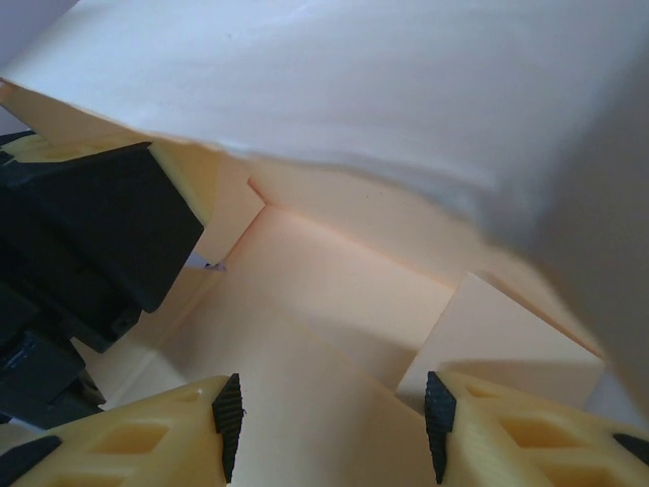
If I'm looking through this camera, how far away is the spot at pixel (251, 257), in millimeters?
The camera is 187 mm from the spot at pixel (251, 257).
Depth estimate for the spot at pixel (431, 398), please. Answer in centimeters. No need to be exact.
9 cm, roughly.
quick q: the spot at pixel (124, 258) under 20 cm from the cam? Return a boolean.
true
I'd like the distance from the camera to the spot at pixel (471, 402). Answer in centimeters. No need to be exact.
Depth: 7 cm.
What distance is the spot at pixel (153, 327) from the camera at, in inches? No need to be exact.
It's about 7 in away.
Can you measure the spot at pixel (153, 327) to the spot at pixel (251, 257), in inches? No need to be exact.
~2 in
